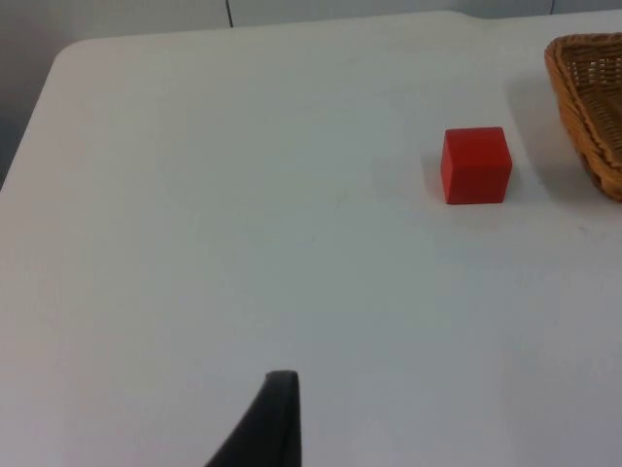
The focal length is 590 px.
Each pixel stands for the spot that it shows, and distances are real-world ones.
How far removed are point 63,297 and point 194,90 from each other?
292mm

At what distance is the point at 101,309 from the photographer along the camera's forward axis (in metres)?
0.485

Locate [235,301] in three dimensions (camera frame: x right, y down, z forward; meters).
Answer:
(-0.064, 0.046, 0.483)

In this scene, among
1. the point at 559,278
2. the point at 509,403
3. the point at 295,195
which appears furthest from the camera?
the point at 295,195

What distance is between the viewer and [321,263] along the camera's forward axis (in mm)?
504

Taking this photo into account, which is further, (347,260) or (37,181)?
(37,181)

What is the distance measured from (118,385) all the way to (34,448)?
0.066 m

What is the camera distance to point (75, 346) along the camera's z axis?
463mm

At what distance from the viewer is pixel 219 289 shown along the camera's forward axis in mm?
492

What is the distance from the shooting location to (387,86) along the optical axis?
66.2 cm

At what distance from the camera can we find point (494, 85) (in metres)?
0.653

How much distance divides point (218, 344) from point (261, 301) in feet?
0.165

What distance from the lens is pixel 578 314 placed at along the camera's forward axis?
1.503 feet

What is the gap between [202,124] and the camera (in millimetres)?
636

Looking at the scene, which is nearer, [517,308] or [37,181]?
[517,308]

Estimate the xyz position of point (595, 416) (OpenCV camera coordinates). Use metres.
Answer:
(0.189, 0.116, 0.405)

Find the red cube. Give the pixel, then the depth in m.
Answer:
(476, 163), 0.501 m

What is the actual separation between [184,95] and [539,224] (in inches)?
15.82
